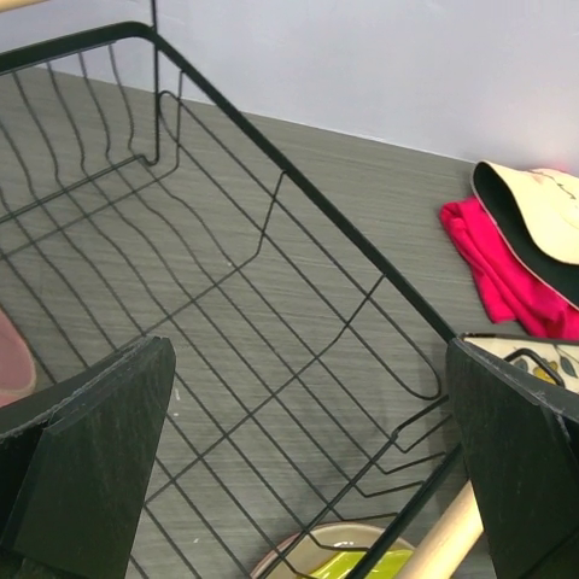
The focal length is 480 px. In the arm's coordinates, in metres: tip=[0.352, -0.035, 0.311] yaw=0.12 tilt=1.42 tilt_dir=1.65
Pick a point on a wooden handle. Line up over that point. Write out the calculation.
Wooden handle: at (454, 536)
Going straight down, the gripper lands at: (209, 486)
Error right in the picture: about 0.097 m
Error up in the picture: about -0.047 m
Picture right, in the arm's axes = (cos(yaw), sin(yaw)) = (cos(0.12), sin(0.12)) = (0.993, 0.120)
Picture up, in the arm's axes = (-sin(yaw), cos(yaw)) = (-0.120, 0.993)
Move = error right * picture right + error up * picture up = 0.097 * (0.993, 0.120) + (-0.047) * (-0.120, 0.993) = (0.102, -0.035) m
New position = tip + move = (0.352, -0.035) + (0.102, -0.035) = (0.454, -0.070) m
Length of the move = sqrt(0.102^2 + (-0.035)^2) = 0.108 m
Lined up already (within 0.02 m)? 0.108 >= 0.02, so no
